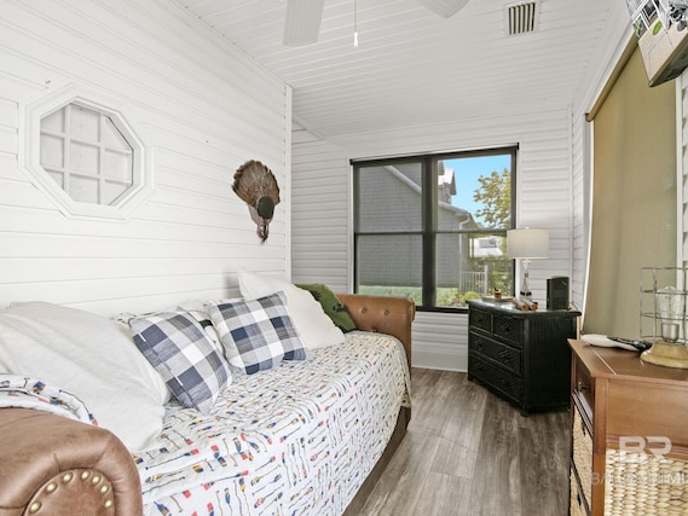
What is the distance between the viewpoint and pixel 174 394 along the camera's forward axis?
4.58 ft

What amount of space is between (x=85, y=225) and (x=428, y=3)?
1800 mm

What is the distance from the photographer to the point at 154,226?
2020 mm

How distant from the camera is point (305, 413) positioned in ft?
4.52

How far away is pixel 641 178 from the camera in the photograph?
6.23 ft

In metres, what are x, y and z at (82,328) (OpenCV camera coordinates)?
(-0.84, 0.23, 1.23)

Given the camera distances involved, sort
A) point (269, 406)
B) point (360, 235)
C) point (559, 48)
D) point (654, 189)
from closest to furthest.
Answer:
point (269, 406), point (654, 189), point (559, 48), point (360, 235)

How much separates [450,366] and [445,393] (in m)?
0.77

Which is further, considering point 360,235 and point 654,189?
point 360,235

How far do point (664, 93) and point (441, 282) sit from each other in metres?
2.75

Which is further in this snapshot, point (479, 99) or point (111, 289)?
point (479, 99)

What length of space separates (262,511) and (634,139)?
7.99 ft

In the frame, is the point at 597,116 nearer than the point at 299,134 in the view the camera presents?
Yes

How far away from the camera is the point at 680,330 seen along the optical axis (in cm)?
118

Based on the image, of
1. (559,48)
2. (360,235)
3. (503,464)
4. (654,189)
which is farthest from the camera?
(360,235)

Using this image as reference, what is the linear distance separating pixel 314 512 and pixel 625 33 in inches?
110

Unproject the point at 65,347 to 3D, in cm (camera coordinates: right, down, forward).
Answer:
(-82, 26, 112)

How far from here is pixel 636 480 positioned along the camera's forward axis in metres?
1.04

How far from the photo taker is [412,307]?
2.64 metres

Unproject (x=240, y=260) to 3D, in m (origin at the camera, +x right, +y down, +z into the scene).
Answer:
(-0.73, 0.02, 2.67)

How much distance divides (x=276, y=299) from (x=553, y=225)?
2825 mm

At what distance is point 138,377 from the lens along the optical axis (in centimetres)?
121

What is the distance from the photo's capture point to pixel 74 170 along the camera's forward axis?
169cm
